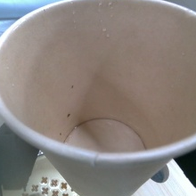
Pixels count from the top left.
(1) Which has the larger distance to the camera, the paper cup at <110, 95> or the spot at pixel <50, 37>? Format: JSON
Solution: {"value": "paper cup at <110, 95>"}
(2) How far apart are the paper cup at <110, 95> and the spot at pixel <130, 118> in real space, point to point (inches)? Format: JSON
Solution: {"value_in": 0.9}
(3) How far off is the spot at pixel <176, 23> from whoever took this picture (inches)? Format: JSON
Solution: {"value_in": 3.3}
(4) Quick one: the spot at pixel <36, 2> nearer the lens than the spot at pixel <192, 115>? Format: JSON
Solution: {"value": false}
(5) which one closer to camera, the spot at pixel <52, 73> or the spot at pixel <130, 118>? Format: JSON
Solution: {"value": "spot at pixel <52, 73>"}
